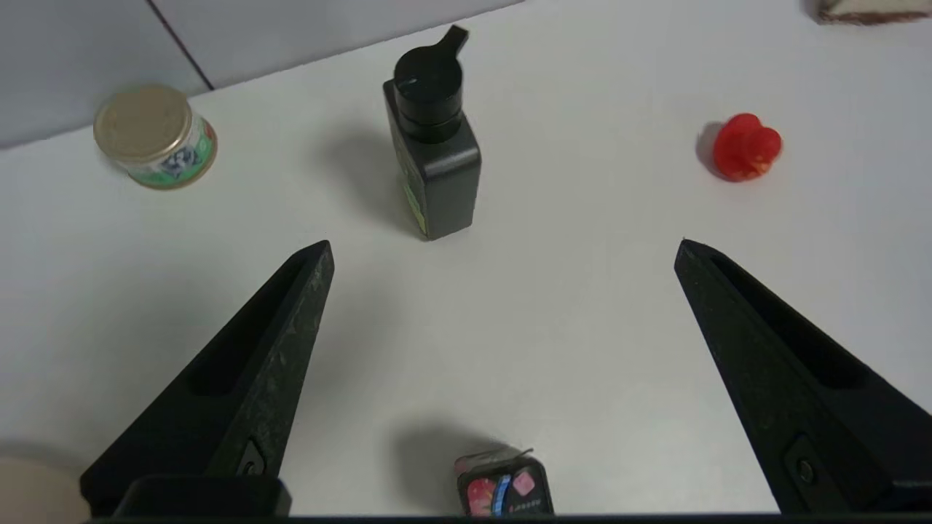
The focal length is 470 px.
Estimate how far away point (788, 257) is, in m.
0.36
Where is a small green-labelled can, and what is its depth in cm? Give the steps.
Pixel: (154, 135)
Edges: (118, 92), (191, 183)
Size in the image = √((191 − 118)² + (183 − 92)²) = 117 px
Actual size ≈ 7.9 cm
Distance from the camera = focal length × actual size ÷ size in the image = 470 × 7.9 ÷ 117 = 31.7 cm
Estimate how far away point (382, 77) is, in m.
0.39
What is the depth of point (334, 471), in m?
0.29
